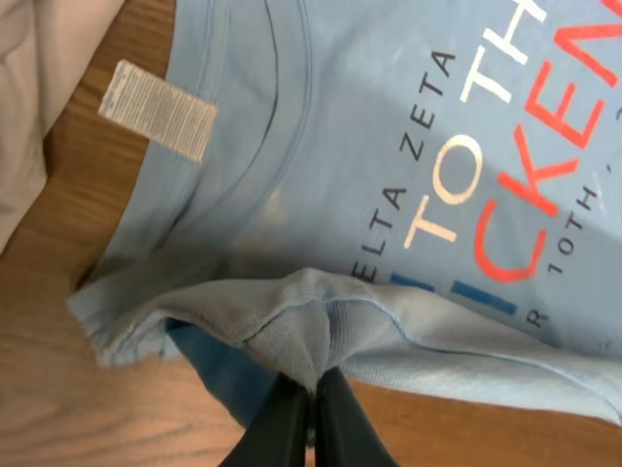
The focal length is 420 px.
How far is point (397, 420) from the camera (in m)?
0.270
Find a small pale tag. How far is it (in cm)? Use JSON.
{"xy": [147, 104], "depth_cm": 19.3}
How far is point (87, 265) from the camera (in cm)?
20.1
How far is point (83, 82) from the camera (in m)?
0.184
